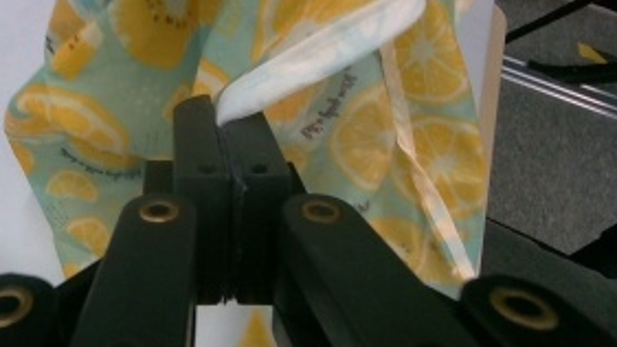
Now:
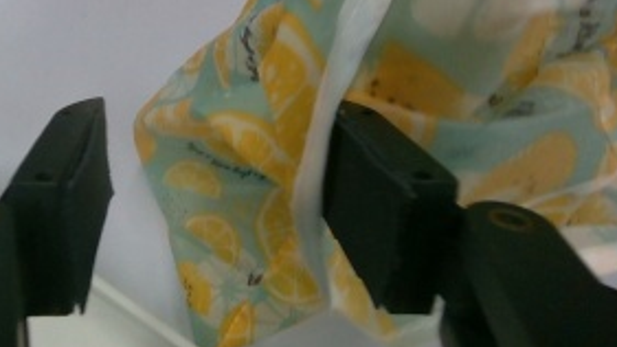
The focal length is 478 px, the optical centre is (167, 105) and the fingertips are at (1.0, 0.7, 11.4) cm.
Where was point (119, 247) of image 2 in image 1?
[12, 262]
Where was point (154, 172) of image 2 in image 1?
[38, 183]
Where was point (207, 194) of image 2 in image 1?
[85, 199]
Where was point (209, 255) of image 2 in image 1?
[89, 255]
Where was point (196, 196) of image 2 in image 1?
[75, 202]
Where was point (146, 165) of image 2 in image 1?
[29, 178]
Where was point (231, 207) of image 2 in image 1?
[105, 208]
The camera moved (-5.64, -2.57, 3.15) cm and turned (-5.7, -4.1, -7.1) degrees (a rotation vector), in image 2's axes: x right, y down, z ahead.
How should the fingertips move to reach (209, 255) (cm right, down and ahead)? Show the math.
Match in image 1: (89, 255)
Lens distortion: small
Corrected for the turn = (89, 255) rotated by (5.7, 4.1, 7.1) degrees = (111, 195)
Parallax in x = 111 - 209 = -98 px
Pixels from centre = 111 - 167 = -56 px
Depth = (focal length * move right - pixels from centre * move ahead) / parallax = (478 * (-5.64) - (-56) * 3.15) / (-98) = (-2695.92 - (-176.4)) / (-98) = -2519.52 / (-98) = 25.7 cm
Right of the camera = (x - centre x) * depth / focal length = (209 - 167) * 25.7 / 478 = 2.3 cm
Down from the camera = (y - centre y) * depth / focal length = (255 - 105) * 25.7 / 478 = 8.1 cm
From the fingertips = (right, down, depth) - fingertips = (2.3, 8.1, 25.7) - (1.0, 0.7, 11.4) = (1.3, 7.4, 14.3) cm
Between the fingers? no
